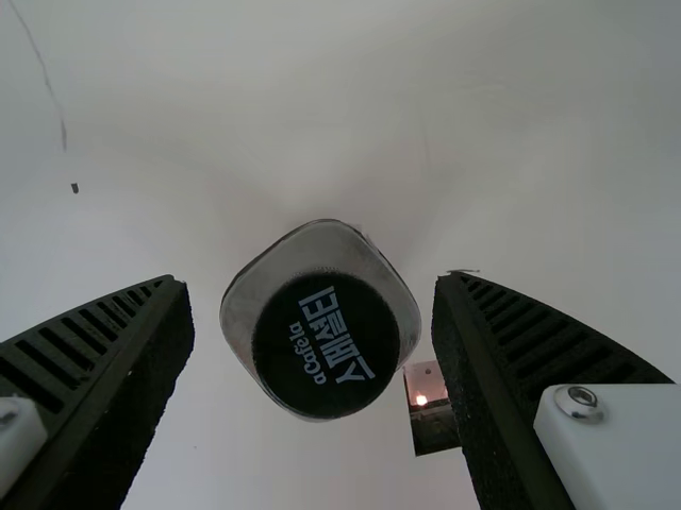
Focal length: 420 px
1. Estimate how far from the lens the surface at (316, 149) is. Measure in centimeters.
27.3 centimeters
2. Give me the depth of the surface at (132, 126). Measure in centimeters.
26.6 centimeters
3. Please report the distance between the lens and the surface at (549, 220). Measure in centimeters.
28.3 centimeters
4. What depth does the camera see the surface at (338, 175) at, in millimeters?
274 millimeters
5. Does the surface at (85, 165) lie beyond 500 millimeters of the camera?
no
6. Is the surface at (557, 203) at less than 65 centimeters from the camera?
yes
